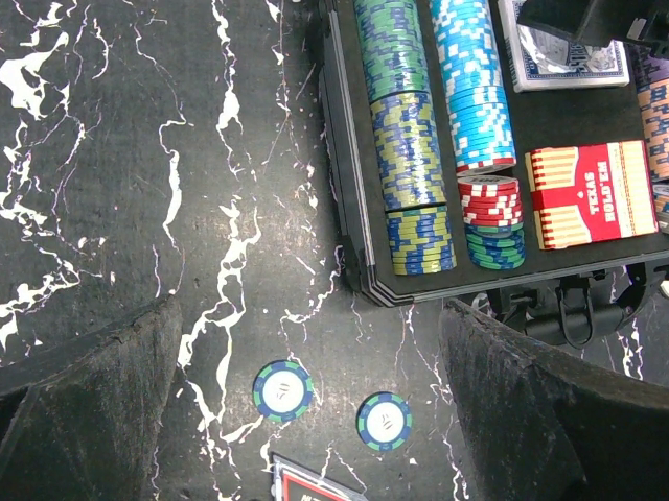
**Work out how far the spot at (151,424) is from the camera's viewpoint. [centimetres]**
11.9 centimetres

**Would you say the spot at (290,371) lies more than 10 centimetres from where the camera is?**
yes

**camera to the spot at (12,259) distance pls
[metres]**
0.260 metres

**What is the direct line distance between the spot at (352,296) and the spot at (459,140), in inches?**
4.9 inches

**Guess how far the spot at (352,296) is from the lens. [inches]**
12.5 inches

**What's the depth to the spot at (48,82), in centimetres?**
27.3 centimetres

